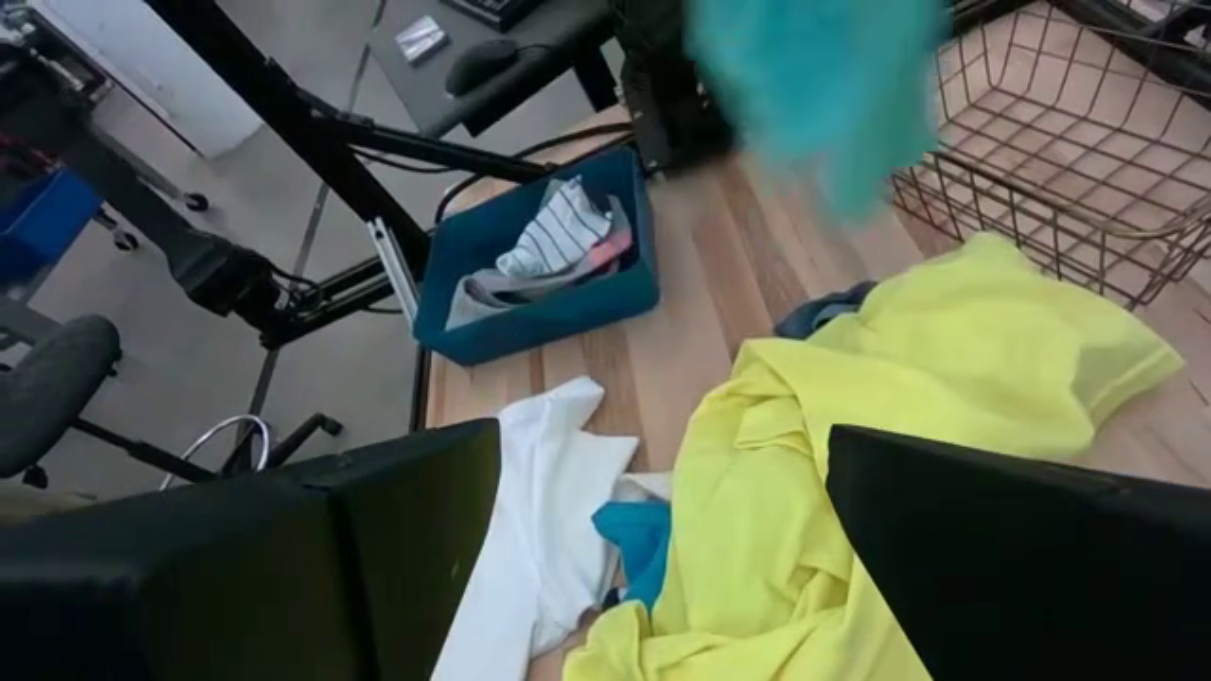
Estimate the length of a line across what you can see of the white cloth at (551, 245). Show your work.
Real span ≈ 10.3 cm
Endpoints: (530, 277), (586, 197)
Span in the image = √((586 - 530)² + (277 - 197)²) = 98 px
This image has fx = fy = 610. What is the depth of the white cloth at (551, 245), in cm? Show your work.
Distance = focal length · real span / span in the image = 610 · 10.3 / 98 = 64.1 cm
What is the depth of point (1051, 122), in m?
0.523
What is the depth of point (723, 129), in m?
0.676
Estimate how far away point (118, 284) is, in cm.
371.2
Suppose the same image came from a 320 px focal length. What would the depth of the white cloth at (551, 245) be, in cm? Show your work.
Distance = focal length · real span / span in the image = 320 · 10.3 / 98 = 33.6 cm
